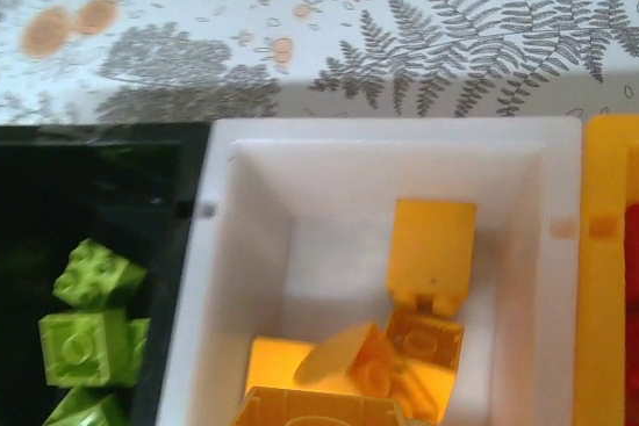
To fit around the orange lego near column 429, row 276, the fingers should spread 3.1 cm.
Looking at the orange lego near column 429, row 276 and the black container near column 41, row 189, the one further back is the black container.
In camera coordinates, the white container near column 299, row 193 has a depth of 19.6 cm.
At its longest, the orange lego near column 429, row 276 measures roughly 4.5 cm.
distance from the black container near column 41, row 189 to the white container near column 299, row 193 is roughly 13.1 cm
